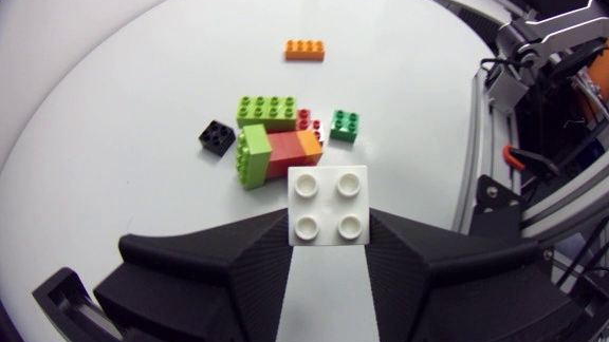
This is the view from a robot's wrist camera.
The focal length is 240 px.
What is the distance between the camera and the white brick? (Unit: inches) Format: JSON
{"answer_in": 3.6}
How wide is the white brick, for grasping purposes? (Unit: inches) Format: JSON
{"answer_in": 1.3}
